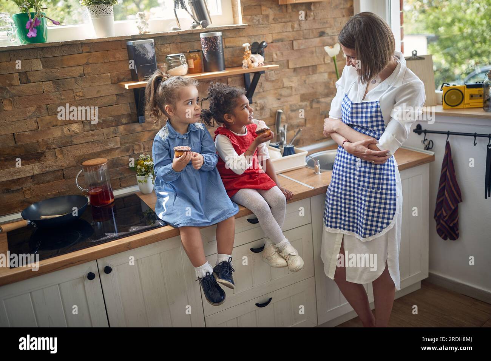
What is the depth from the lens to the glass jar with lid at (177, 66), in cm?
207.6
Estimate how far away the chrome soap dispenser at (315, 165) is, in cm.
233.0
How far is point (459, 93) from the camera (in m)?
2.381
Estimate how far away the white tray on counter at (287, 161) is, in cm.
239.1
